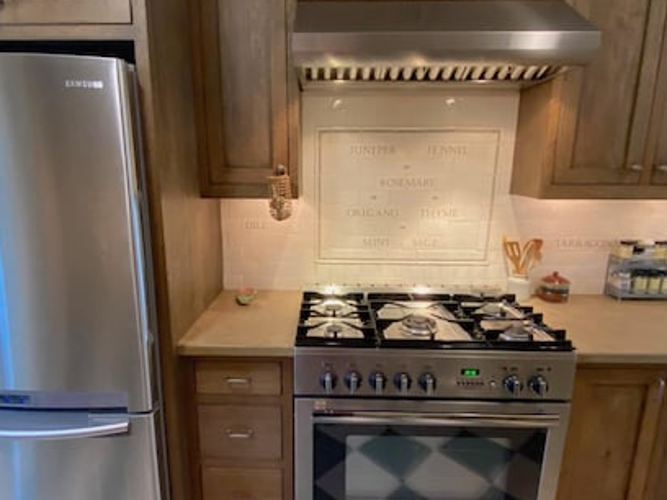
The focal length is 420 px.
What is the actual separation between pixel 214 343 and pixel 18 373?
0.57m

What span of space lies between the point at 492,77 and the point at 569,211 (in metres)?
0.74

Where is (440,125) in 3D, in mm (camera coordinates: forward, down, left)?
(1870, -548, -467)

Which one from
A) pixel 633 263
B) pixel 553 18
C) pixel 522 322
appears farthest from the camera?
pixel 633 263

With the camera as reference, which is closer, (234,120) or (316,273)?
(234,120)

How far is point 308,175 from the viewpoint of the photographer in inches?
74.9

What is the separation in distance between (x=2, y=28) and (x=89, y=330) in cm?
89

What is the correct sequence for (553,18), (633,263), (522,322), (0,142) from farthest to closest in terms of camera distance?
(633,263)
(522,322)
(553,18)
(0,142)

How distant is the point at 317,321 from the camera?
1.57m

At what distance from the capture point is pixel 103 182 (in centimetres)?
114

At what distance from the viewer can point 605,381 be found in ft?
4.76

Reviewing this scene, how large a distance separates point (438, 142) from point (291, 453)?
4.63 feet

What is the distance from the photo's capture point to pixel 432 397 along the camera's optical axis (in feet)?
4.57

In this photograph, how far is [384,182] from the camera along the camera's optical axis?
1.92m

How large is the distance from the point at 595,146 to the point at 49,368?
2034 mm

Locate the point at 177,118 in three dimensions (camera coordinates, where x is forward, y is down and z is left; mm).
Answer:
(1388, -435, 521)

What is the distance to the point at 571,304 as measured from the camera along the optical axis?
1878 millimetres

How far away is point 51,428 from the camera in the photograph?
1.26 metres

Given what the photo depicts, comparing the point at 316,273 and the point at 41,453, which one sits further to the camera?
the point at 316,273

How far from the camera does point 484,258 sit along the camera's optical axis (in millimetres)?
1989

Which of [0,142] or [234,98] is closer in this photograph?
[0,142]

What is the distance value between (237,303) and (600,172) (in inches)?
60.9

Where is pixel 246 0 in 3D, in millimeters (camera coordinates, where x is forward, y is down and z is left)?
(1504, -888, 315)
